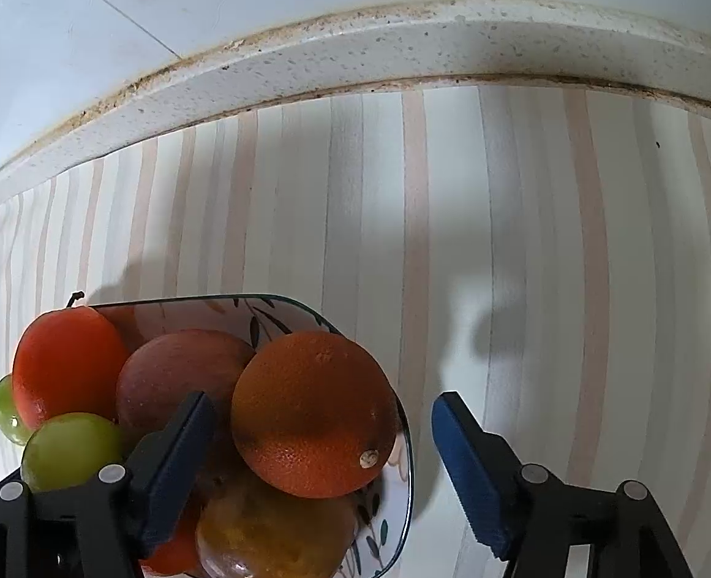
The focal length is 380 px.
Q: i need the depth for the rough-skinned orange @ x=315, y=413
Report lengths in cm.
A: 10.1 centimetres.
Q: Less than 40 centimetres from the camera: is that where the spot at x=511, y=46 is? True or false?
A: True.
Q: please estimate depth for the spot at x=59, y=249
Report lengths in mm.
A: 245 millimetres.
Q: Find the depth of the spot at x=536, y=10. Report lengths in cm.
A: 12.0 centimetres.
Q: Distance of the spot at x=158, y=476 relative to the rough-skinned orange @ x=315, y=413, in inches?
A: 1.8 inches.
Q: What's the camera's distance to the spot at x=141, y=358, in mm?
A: 132 millimetres.
